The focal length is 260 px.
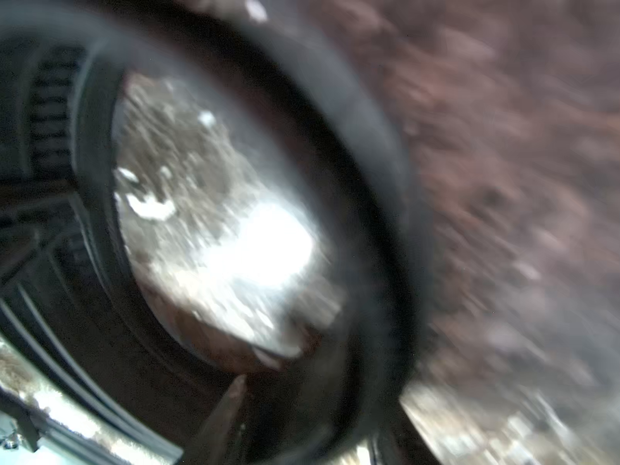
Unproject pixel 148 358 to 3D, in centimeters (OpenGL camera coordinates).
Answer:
(-7.8, -5.7, -12.3)

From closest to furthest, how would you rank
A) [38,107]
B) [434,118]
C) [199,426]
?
[434,118] < [38,107] < [199,426]

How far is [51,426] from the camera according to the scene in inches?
9.49

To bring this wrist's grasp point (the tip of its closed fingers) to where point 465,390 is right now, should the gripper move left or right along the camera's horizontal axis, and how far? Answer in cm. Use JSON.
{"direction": "right", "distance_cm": 5.4}

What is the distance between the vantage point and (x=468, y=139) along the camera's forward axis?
0.206 feet

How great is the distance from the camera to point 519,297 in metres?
0.073

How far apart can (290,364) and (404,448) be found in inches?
2.25

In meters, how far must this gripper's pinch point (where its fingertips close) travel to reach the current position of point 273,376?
0.028

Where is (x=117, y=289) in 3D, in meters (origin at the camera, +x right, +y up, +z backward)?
(-0.088, -0.025, -0.118)

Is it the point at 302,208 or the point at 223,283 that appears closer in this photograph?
the point at 302,208

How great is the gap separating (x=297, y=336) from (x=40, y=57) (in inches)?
4.59

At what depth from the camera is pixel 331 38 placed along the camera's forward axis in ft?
0.207

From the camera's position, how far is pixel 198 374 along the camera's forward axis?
12.5 cm

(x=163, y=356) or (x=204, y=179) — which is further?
(x=163, y=356)

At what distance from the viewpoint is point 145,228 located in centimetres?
10.5

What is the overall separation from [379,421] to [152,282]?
105mm

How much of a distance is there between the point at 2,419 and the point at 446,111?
43.5 cm

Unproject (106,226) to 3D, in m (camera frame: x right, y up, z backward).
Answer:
(-0.085, 0.002, -0.107)

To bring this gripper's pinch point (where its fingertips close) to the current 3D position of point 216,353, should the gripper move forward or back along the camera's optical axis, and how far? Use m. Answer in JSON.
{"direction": "forward", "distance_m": 0.028}

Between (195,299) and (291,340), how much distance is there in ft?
0.147

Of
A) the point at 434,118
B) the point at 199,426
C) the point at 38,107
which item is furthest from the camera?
the point at 199,426

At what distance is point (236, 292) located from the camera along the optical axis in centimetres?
10.3

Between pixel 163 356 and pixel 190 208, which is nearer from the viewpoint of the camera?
pixel 190 208

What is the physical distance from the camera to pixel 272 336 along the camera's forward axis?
0.107 m

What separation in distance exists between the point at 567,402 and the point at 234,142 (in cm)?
12.6

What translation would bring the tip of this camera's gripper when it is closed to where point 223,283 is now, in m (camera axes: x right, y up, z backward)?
(-0.034, 0.033, -0.010)

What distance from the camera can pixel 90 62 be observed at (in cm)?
7.9
